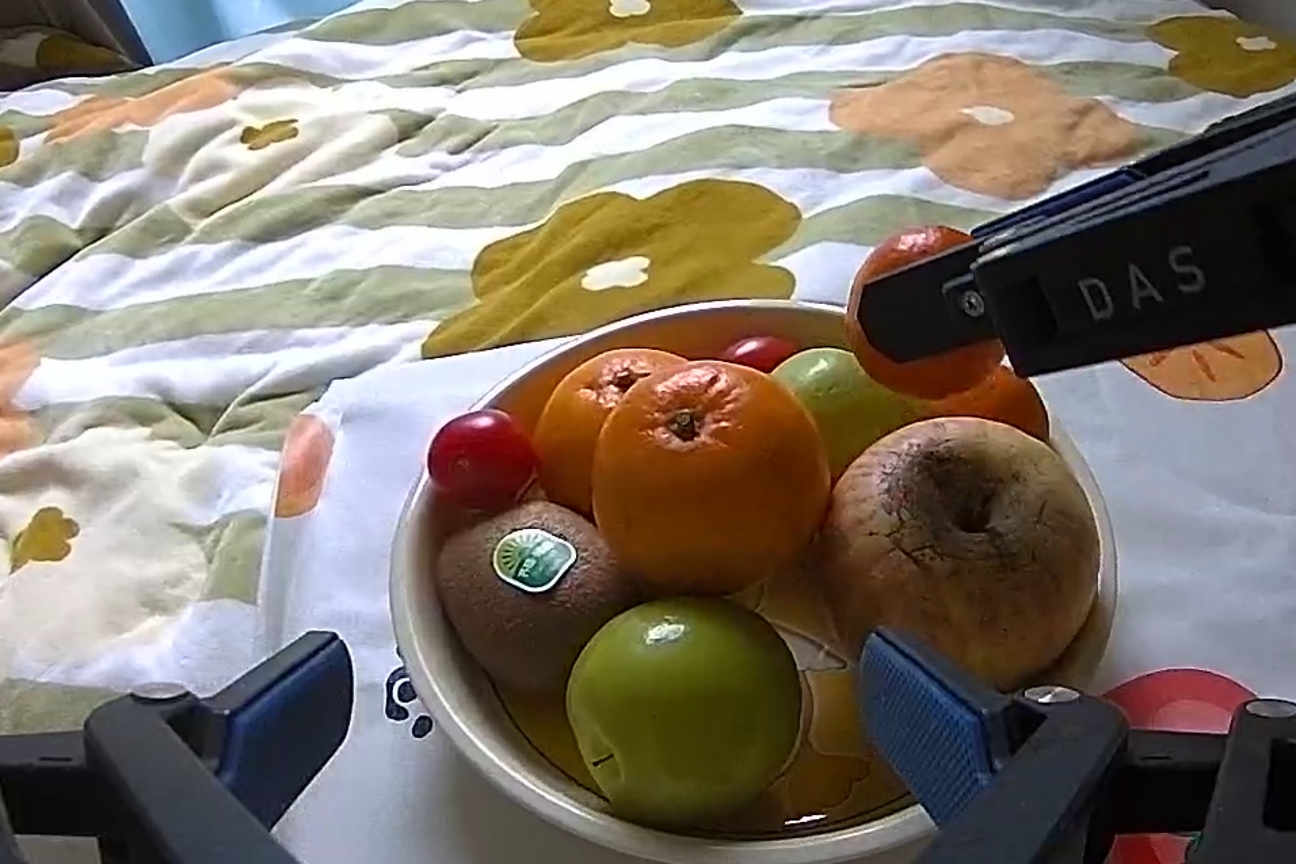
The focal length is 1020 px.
Prompt: In a mirror-image copy of the picture, is the brownish apple near <959, 547> farther left than the kiwi?
Response: Yes.

Prompt: With y measured upward from the image's bottom edge, which of the green apple near <679, 724> or the kiwi comes first when sorting by y descending?
Response: The kiwi.

Prompt: A person stands across from the camera looking straight at it. To that person, is the kiwi on the left or right side of the brownish apple near <959, 547>?
Response: Right.

